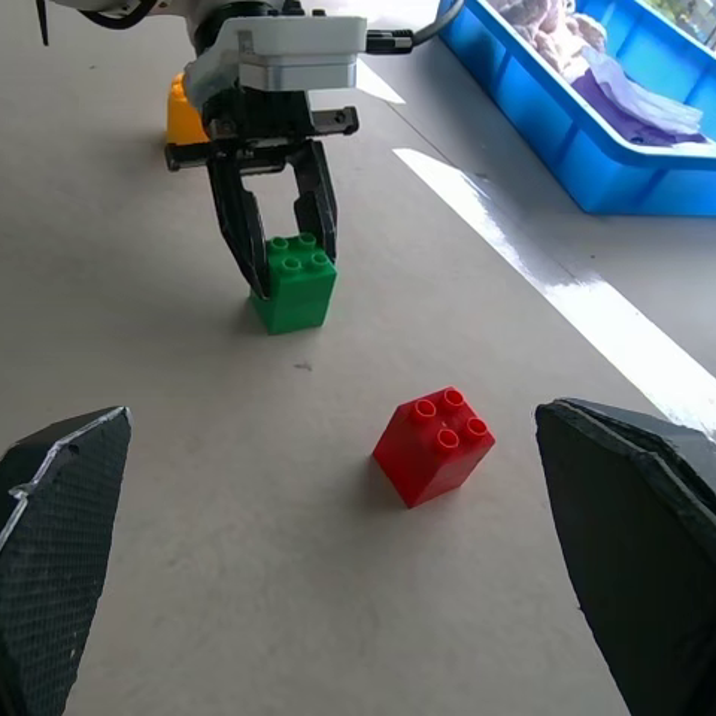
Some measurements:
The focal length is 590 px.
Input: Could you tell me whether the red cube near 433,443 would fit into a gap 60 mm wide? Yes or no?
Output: Yes.
